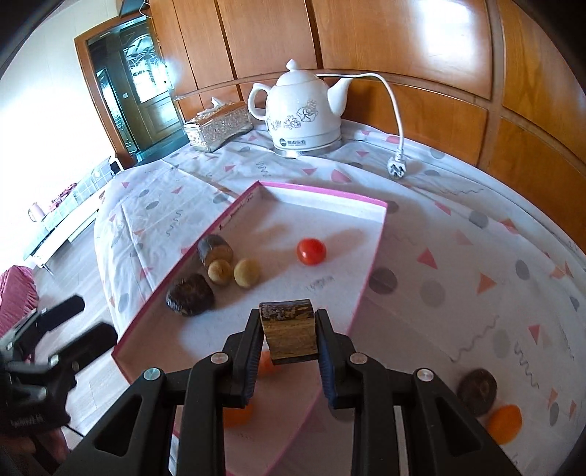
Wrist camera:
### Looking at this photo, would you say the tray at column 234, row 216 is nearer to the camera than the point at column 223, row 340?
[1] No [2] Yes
[1]

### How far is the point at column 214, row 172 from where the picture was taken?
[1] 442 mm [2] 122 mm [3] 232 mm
[1]

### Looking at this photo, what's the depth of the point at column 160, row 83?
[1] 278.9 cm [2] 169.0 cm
[1]

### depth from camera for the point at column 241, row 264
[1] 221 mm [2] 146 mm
[1]

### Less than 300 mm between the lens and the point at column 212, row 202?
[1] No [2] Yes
[1]

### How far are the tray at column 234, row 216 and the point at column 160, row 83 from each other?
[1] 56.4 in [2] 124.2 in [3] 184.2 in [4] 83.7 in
[3]

